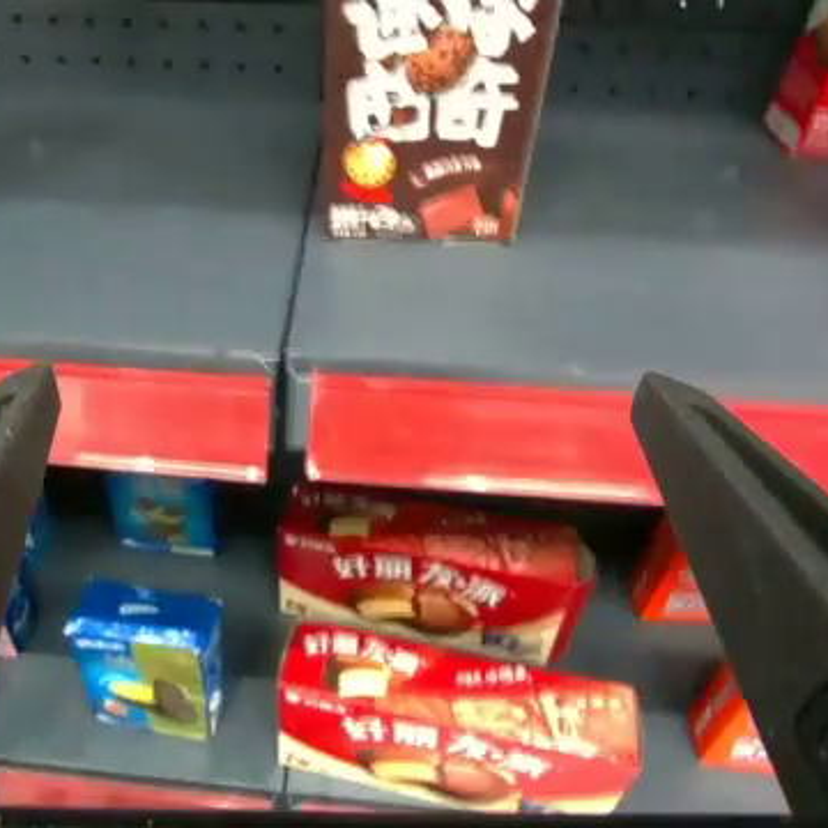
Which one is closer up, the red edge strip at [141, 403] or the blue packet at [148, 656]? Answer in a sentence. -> That would be the red edge strip.
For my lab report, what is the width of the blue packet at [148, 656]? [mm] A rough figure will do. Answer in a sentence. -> I'd put it at 104 millimetres.
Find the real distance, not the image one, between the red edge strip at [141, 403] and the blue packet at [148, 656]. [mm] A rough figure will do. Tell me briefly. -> approx 278 millimetres
